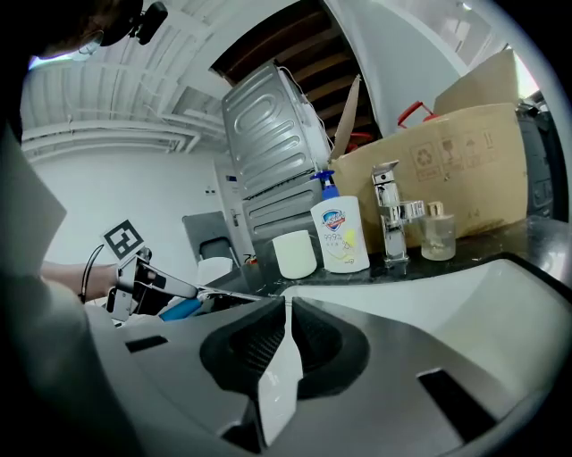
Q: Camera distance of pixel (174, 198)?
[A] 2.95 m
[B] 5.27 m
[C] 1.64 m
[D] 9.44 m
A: C
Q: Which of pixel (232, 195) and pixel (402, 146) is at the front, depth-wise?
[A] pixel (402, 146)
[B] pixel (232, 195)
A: A
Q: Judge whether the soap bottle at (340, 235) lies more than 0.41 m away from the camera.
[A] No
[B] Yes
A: A
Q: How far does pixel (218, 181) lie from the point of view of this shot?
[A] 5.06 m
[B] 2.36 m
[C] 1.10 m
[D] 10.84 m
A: B
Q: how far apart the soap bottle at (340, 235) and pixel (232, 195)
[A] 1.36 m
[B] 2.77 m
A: B
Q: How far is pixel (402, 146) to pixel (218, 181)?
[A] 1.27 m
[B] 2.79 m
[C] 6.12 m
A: B
